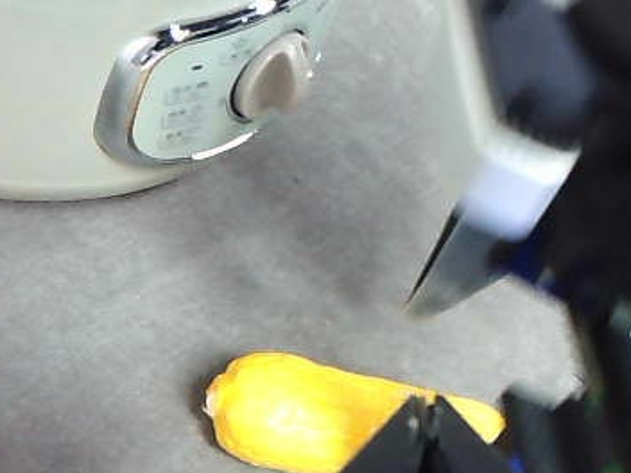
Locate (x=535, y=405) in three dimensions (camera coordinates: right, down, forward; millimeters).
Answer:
(69, 53, 249)

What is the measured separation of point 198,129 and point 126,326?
0.09 m

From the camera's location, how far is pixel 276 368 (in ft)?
1.06

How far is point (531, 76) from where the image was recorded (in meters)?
0.18

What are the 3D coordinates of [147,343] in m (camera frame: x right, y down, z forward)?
(-0.068, 0.044, 0.344)

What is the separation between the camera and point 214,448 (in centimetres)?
32.9

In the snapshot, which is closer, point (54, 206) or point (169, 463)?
point (169, 463)

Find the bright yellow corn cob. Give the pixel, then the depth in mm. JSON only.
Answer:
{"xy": [307, 416], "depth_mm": 316}

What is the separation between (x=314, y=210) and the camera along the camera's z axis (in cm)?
40.7

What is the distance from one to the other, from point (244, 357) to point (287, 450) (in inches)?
1.64

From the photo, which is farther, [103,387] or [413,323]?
[413,323]

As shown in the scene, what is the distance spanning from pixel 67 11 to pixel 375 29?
0.868 ft

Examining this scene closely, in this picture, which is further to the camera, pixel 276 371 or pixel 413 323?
pixel 413 323

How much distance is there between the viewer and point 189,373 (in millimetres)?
342

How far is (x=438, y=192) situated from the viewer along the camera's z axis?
44.2 centimetres

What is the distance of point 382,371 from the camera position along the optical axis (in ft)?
1.22

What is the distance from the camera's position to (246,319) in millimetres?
363

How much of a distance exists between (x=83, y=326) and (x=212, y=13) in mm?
137
